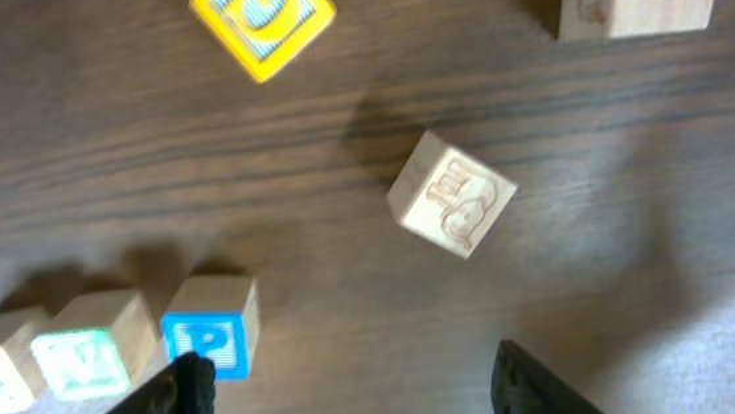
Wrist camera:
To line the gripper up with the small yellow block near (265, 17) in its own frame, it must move 7.1 centimetres up.
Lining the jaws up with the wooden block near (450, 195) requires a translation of 3.9 centimetres to the right and 1.6 centimetres up.
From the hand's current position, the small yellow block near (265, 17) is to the left.
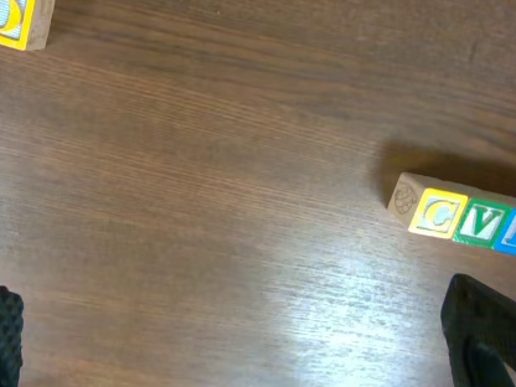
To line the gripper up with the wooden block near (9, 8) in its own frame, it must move 5.5 centimetres up.
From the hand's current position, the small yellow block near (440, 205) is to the right.
